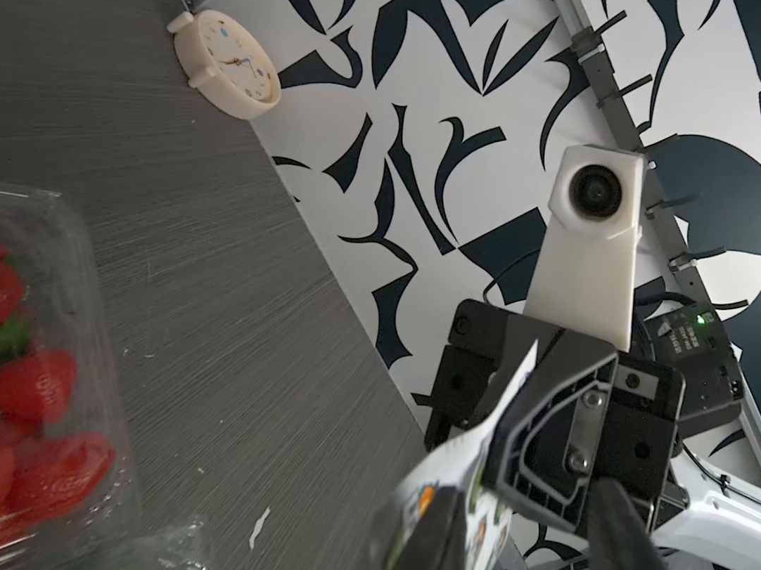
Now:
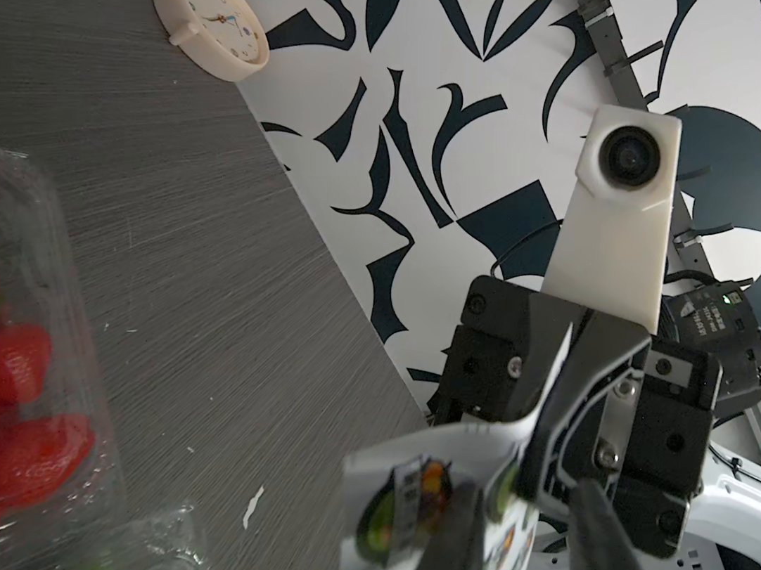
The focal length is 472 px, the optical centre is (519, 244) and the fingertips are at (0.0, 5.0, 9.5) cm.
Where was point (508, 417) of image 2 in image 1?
[476, 420]
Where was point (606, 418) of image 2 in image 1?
[575, 427]
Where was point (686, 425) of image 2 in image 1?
[652, 434]
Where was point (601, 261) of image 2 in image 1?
[575, 285]
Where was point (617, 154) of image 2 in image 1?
[585, 190]
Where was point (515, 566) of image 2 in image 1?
[491, 558]
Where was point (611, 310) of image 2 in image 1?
[584, 329]
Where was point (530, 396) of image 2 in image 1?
[494, 401]
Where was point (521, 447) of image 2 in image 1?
[485, 445]
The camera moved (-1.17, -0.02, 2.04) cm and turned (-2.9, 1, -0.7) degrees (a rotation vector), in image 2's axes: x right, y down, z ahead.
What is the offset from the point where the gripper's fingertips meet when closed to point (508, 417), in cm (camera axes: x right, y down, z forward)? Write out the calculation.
Same point in image 1: (476, 420)
Lens distortion: small
With the camera's turn undone = (476, 420) rotated by (2.9, -1, 0.7) degrees = (467, 393)
Parallax in x = 467 - 508 = -41 px
Pixels from centre = 467 - 519 = -52 px
Depth = (focal length × move right - pixels from centre × move ahead) / parallax = (472 × (-1.17) - (-52) × 2.04) / (-41) = (-552.24 - (-106.08)) / (-41) = -446.16 / (-41) = 10.9 cm
Right of the camera ≈ -0.3 cm
Down from the camera ≈ 3.8 cm
Offset = (right, down, depth) - fingertips = (-0.3, 3.8, 10.9) - (0.0, 5.0, 9.5) = (-0.3, -1.2, 1.4) cm
If I closed now, would that point be between the fingertips? no
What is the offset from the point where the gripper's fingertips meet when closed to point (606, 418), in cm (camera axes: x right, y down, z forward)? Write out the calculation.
Same point in image 1: (575, 427)
Lens distortion: small
With the camera's turn undone = (575, 427) rotated by (2.9, -1, 0.7) degrees = (564, 400)
Parallax in x = 564 - 606 = -42 px
Pixels from centre = 564 - 519 = 45 px
Depth = (focal length × move right - pixels from centre × move ahead) / parallax = (472 × (-1.17) - 45 × 2.04) / (-42) = (-552.24 - 91.8) / (-42) = -644.04 / (-42) = 15.3 cm
Right of the camera ≈ 2.8 cm
Down from the camera ≈ 5.3 cm
Offset = (right, down, depth) - fingertips = (2.8, 5.3, 15.3) - (0.0, 5.0, 9.5) = (2.8, 0.3, 5.8) cm
If I closed now, would that point be between the fingertips? no
